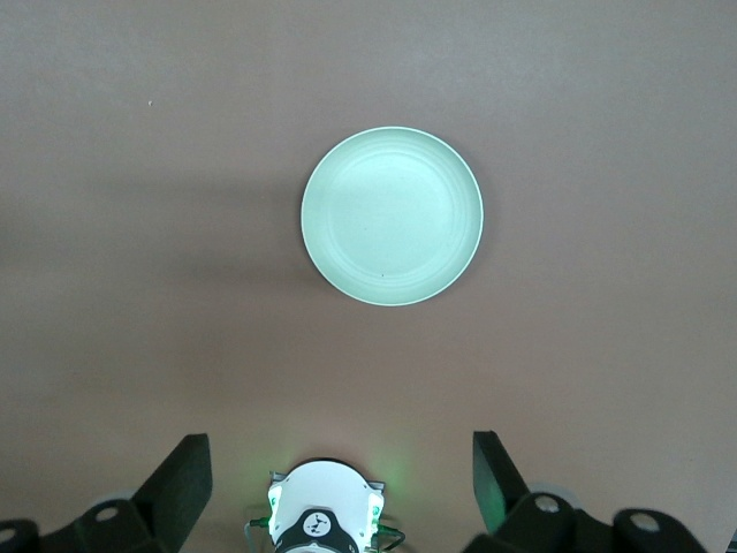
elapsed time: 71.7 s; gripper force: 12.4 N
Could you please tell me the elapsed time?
71.7 s
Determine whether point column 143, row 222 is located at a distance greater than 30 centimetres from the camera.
Yes.
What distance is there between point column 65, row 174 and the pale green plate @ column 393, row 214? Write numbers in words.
Forty-three centimetres.
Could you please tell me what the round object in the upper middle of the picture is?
A pale green plate
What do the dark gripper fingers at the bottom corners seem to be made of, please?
Black plastic or metal
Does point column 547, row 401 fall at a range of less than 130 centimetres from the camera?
Yes.
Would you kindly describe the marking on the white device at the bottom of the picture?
It has a small round white logo on a dark background.
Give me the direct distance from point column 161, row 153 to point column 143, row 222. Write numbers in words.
Ten centimetres.
